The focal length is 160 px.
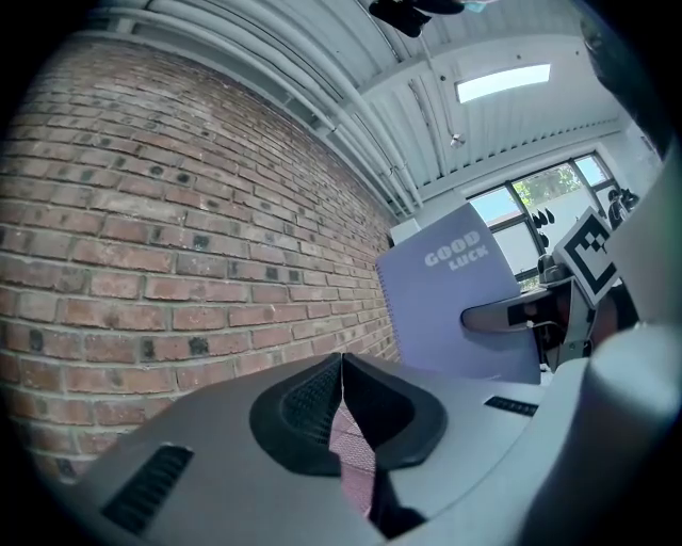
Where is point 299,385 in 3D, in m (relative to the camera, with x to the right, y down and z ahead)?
(-0.019, 0.052, 0.066)

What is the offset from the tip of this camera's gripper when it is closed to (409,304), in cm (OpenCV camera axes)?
(8.7, -1.2, 10.1)

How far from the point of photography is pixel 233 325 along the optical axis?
0.320m

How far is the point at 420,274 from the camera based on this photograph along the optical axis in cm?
20.9

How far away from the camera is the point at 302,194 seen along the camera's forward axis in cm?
67.4

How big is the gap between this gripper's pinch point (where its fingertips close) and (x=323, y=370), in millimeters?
33

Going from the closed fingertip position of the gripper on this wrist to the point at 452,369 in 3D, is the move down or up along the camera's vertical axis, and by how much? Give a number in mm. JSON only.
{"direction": "down", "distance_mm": 67}

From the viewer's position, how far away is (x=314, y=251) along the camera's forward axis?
632 millimetres

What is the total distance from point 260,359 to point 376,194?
211.7cm

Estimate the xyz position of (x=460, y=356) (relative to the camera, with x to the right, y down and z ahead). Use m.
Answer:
(0.150, 0.103, 0.161)

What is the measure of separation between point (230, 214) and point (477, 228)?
0.545 meters

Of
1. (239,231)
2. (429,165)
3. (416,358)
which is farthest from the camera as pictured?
(429,165)

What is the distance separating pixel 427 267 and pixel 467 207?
0.103 meters

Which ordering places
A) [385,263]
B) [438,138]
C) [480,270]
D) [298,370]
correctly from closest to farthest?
[298,370] → [480,270] → [385,263] → [438,138]

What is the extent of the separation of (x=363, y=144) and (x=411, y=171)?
1.271m

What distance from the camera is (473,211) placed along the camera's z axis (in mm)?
173

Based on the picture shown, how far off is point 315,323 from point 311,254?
0.855ft

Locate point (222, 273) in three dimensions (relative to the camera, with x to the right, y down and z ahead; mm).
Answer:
(-283, -3, 333)

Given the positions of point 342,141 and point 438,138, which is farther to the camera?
point 438,138

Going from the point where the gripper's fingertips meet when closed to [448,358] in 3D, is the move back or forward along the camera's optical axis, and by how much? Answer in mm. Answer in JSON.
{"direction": "forward", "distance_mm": 59}

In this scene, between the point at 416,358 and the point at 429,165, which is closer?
the point at 416,358

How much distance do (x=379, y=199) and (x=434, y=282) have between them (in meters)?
2.083

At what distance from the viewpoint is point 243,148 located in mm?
464

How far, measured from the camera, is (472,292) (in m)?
0.167

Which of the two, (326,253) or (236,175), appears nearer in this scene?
(236,175)

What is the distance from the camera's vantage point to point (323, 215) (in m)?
0.762

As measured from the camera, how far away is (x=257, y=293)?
1.287 ft
